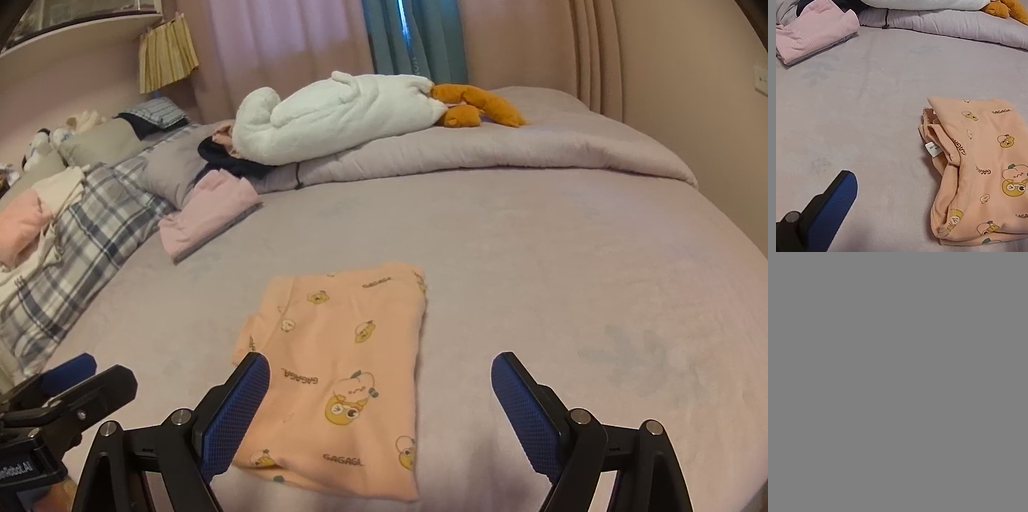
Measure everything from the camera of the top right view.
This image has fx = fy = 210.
Prompt: How far does the camera sit from the bed at [776, 135]?
A: 0.080 m
B: 0.305 m
C: 0.041 m
D: 0.156 m
Response: B

Prompt: If you stretched a string from the folded pink garment at [814, 31] straight to the small white label at [931, 149], how long would it be?
A: 0.438 m
B: 0.624 m
Response: A

Prompt: Can you tell how far the folded pink garment at [814, 31] is from the camera?
A: 0.145 m
B: 0.262 m
C: 0.476 m
D: 0.863 m
Response: C

Prompt: camera to the small white label at [931, 149] longer than camera to the peach garment at [979, 173]?
A: No
B: Yes
Response: B

Prompt: So how far away from us is pixel [1008, 153] in this picture?
A: 0.797 m
B: 0.382 m
C: 0.265 m
D: 0.552 m
Response: C

